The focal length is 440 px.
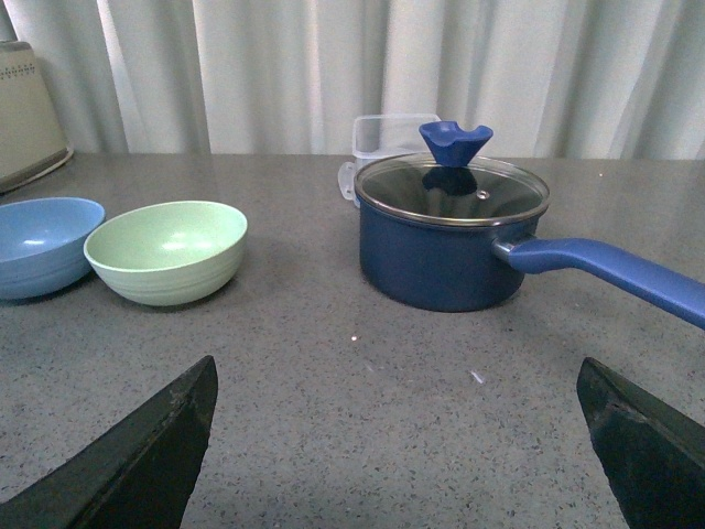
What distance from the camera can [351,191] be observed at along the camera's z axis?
60.4cm

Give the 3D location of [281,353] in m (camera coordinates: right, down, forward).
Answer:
(-0.054, 0.063, 0.334)

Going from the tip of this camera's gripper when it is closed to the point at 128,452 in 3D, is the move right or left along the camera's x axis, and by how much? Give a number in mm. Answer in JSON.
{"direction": "left", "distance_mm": 43}

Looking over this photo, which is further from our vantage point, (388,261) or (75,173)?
(75,173)

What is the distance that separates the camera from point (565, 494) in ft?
0.77

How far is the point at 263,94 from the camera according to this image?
758 millimetres

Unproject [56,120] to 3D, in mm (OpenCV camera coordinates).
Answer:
(-495, -249, 726)

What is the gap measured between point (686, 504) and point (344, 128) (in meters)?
0.75

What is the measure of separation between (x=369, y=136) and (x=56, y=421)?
61.1 centimetres

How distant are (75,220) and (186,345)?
22.4 cm

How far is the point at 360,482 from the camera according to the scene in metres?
0.24

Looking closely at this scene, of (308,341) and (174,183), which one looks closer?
(308,341)

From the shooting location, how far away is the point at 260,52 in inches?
28.44

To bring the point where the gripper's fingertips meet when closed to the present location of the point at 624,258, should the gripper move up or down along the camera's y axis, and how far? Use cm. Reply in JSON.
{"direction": "up", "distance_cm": 2.9}

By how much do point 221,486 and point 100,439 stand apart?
19.5cm

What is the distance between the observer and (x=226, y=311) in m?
0.38

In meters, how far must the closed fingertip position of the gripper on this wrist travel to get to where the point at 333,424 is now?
0.19

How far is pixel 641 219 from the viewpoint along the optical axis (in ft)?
1.80

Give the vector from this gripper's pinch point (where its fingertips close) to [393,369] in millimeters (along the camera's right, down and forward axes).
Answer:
(22, 50, 218)

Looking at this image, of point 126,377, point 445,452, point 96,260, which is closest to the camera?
point 445,452

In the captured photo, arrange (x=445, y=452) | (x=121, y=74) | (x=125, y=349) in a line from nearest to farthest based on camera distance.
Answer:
(x=445, y=452)
(x=125, y=349)
(x=121, y=74)

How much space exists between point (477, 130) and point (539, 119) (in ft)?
1.44

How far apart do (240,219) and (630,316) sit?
355 millimetres

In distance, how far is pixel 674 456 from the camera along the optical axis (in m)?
0.07

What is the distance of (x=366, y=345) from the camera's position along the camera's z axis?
0.34 meters

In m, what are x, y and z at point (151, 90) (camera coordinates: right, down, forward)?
(-0.342, -0.304, 0.738)

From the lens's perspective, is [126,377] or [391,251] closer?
[126,377]
